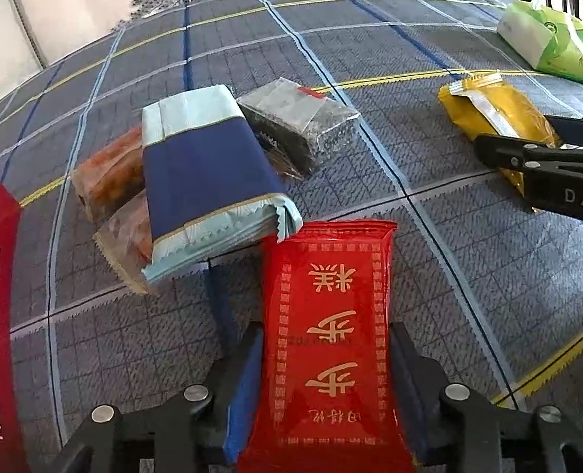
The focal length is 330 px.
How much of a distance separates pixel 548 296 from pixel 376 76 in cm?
19.0

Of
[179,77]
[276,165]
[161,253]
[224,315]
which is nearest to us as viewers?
[161,253]

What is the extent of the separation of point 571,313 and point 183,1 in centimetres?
100.1

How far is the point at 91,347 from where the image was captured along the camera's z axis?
0.13 metres

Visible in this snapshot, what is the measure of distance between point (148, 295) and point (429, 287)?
12.7 centimetres

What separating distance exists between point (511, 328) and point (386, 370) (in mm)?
66

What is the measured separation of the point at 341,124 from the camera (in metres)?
0.15

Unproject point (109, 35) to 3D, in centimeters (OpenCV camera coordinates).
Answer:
(-28.4, -30.2, 36.6)

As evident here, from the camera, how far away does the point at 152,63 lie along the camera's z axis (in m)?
0.27

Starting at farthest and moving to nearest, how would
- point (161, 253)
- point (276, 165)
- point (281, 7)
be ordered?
point (281, 7)
point (276, 165)
point (161, 253)

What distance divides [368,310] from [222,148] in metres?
0.09

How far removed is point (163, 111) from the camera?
155mm

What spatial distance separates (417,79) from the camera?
21.6cm

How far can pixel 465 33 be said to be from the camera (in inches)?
10.72

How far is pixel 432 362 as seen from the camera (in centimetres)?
8.4

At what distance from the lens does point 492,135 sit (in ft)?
0.50

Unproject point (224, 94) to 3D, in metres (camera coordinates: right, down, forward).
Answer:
(-0.038, -0.077, 0.164)

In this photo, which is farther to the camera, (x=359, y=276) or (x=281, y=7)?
(x=281, y=7)

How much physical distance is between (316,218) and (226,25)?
284 mm

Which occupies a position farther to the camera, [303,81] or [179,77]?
[179,77]

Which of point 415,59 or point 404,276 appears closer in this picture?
point 404,276

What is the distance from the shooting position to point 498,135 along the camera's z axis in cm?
15.6

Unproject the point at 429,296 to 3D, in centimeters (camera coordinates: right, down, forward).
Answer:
(5.9, 2.6, 12.9)
